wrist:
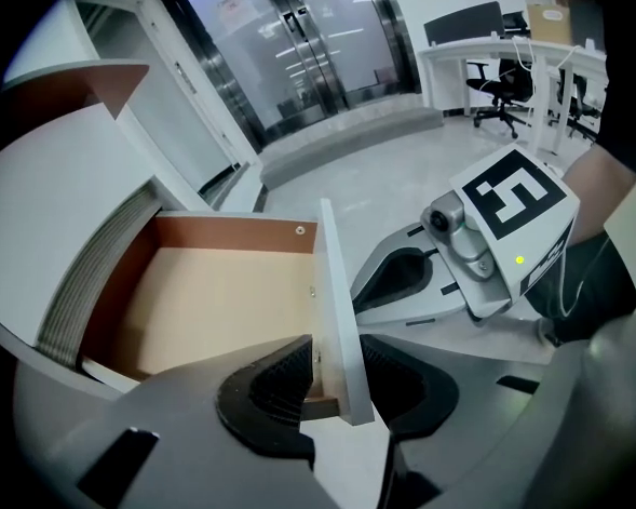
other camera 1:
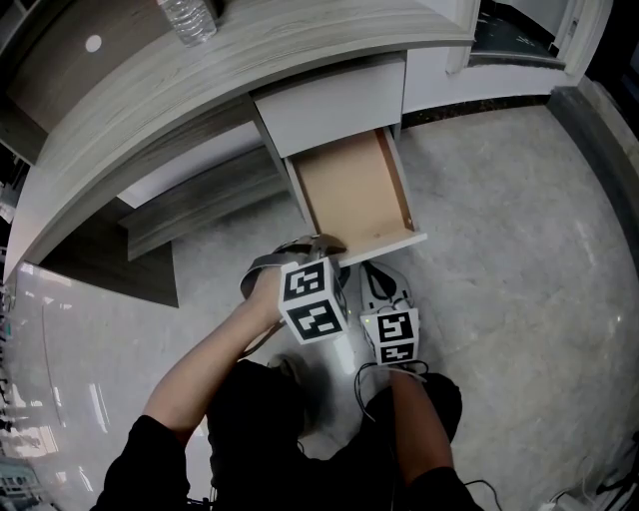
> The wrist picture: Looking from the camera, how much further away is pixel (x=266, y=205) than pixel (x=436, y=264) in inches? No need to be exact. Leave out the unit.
50
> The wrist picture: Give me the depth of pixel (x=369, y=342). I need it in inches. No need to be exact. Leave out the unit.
3
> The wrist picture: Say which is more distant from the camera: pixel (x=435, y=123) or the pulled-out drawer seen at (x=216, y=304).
pixel (x=435, y=123)
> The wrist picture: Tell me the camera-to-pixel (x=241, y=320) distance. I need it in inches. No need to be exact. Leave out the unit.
6
